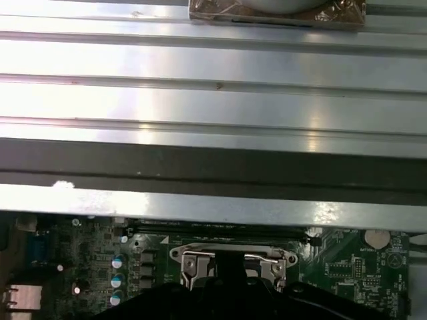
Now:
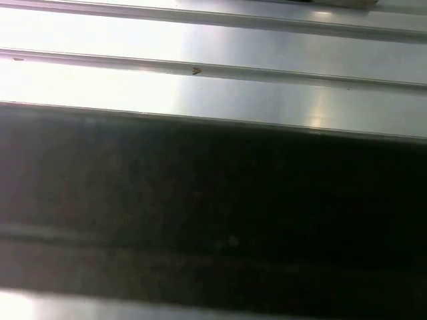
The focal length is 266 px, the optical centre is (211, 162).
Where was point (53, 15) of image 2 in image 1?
[100, 45]
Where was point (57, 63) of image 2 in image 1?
[105, 84]
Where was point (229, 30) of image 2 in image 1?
[242, 52]
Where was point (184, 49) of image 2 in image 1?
[208, 69]
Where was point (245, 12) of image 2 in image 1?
[254, 37]
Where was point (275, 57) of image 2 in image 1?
[282, 72]
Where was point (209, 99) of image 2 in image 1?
[230, 109]
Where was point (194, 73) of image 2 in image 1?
[218, 87]
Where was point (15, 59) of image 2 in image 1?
[72, 83]
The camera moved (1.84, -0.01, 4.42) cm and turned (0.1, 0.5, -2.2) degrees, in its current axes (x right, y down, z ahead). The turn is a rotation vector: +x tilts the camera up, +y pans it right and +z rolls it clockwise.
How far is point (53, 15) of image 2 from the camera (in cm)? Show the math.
Match in image 1: (100, 45)
Lens distortion: small
With the camera's turn undone = (100, 45) rotated by (-0.1, -0.5, 2.2) degrees = (102, 41)
Parallax in x = 102 - 53 = 49 px
Pixels from centre = 102 - 211 = -109 px
Depth = (focal length * move right - pixels from centre * move ahead) / parallax = (266 * 1.84 - (-109) * 4.42) / 49 = (489.44 - (-481.78)) / 49 = 971.22 / 49 = 19.8 cm
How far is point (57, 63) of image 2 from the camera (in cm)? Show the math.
Match in image 1: (105, 84)
Lens distortion: small
With the camera's turn undone = (105, 84) rotated by (-0.1, -0.5, 2.2) degrees = (105, 80)
Parallax in x = 105 - 57 = 48 px
Pixels from centre = 105 - 211 = -106 px
Depth = (focal length * move right - pixels from centre * move ahead) / parallax = (266 * 1.84 - (-106) * 4.42) / 48 = (489.44 - (-468.52)) / 48 = 957.96 / 48 = 20.0 cm
